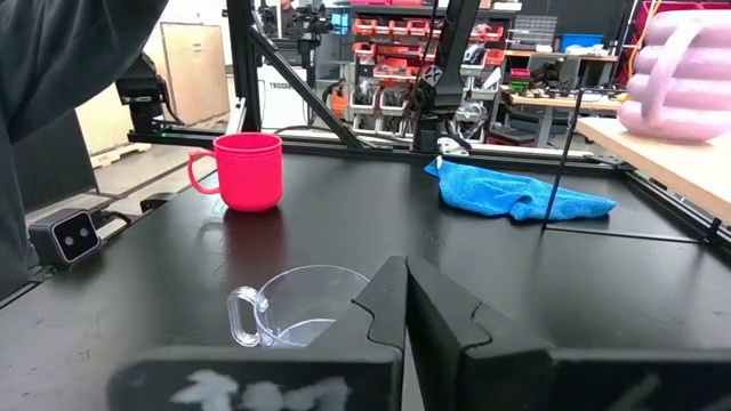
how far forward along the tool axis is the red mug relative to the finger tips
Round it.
Roughly 35 cm ahead of the tips.
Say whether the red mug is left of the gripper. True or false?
true
